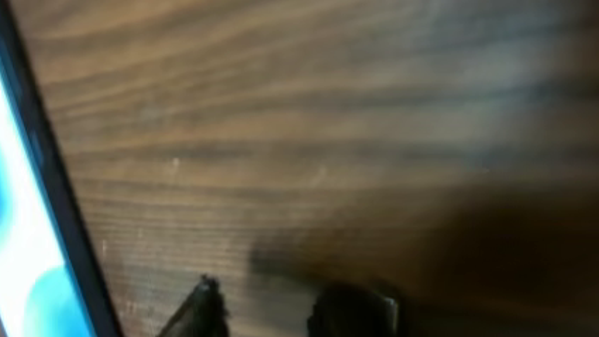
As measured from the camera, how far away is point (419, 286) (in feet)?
0.286

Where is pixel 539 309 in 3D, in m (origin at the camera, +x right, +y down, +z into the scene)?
(0.039, 0.023, 0.077)

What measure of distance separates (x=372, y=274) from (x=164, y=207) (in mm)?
58

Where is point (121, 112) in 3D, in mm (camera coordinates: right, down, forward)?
(-47, -15, 117)

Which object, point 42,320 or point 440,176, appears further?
point 42,320

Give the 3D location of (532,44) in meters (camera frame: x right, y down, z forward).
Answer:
(0.034, -0.018, 0.066)

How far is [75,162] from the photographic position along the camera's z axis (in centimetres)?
13.4

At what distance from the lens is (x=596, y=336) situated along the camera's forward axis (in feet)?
0.242

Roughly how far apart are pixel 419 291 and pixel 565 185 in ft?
0.105

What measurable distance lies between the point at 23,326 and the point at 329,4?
0.162 meters

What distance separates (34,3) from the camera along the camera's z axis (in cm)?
12.3

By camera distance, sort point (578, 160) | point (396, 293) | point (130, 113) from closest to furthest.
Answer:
point (578, 160) < point (396, 293) < point (130, 113)

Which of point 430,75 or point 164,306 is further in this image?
point 164,306

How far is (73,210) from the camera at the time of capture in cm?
14.2

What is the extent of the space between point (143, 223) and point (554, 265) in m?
0.098

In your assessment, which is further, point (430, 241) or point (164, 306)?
point (164, 306)

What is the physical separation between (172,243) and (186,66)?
48 millimetres

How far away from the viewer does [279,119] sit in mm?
92

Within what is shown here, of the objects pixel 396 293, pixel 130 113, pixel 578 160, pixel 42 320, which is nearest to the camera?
pixel 578 160

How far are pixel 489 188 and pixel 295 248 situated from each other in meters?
0.042

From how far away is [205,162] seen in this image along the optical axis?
0.107 metres

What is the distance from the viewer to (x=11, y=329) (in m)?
0.172

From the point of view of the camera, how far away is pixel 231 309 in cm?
11.6
